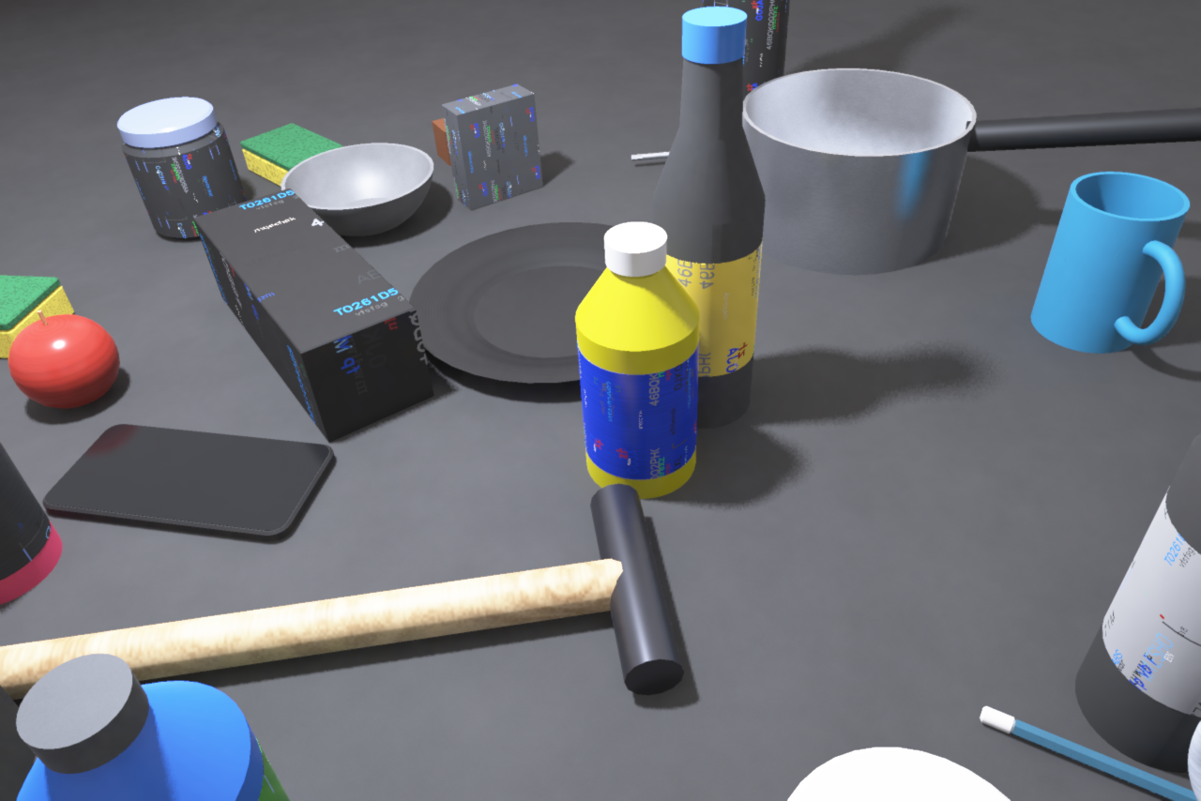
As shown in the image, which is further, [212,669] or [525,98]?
[525,98]

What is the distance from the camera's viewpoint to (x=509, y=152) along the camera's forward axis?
771mm

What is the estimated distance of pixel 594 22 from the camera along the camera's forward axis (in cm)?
117.3

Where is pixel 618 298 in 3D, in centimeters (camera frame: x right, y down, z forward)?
(0.9, -4.9, 43.7)

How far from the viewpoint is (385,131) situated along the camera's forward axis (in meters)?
0.925

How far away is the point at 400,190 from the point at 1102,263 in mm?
550

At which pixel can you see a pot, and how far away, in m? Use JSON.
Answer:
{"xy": [897, 190], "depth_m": 0.628}

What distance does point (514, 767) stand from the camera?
0.383 m

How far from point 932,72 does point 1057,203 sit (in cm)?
30.9

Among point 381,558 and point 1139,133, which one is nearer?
point 381,558

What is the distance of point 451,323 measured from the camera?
62.9 centimetres

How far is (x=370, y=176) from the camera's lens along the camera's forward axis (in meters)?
0.801

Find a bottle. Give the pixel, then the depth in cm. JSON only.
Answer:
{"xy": [639, 367], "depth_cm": 44.4}

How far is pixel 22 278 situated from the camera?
66.2 centimetres

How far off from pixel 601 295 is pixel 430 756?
0.225 m

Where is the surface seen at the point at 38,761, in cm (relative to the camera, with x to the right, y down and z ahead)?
(-16.4, 10.5, 26.3)

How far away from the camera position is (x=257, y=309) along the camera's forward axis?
0.571 m

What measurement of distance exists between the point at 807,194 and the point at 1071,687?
0.372 m

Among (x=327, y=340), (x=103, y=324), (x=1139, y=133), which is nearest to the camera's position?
(x=327, y=340)
